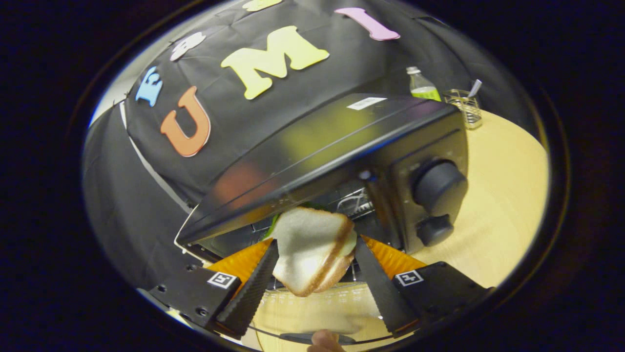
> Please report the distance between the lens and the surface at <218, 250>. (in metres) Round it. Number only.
0.19
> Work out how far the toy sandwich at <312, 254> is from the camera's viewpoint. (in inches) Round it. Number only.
5
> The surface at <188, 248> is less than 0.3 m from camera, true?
Yes
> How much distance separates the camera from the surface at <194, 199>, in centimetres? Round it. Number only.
67
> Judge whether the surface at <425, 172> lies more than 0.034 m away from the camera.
Yes
